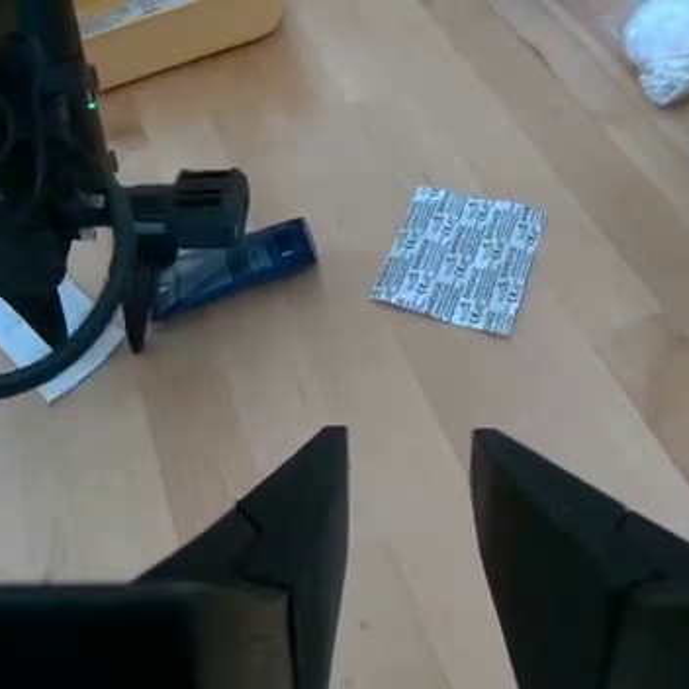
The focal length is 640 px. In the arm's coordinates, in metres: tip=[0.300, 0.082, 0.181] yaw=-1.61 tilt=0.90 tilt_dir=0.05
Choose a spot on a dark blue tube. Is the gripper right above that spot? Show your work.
Dark blue tube: pixel (233, 263)
Going straight down, the gripper lands at: (436, 621)
Error right in the picture ≈ -0.103 m
Error up in the picture ≈ 0.189 m
Picture right, in the arm's axes = (cos(yaw), sin(yaw)) = (cos(-1.61), sin(-1.61)) = (-0.039, -0.999)
Picture up, in the arm's axes = (-sin(yaw), cos(yaw)) = (0.999, -0.039)
Move = error right × picture right + error up × picture up = -0.103 × (-0.039, -0.999) + 0.189 × (0.999, -0.039) = (0.193, 0.096) m
Goal = tip + move = (0.300, 0.082) + (0.193, 0.096) = (0.493, 0.178) m
Length of the move = √(0.193² + 0.096²) = 0.216 m
Lined up (within 0.02 m)? 0.216 ≥ 0.02, so no
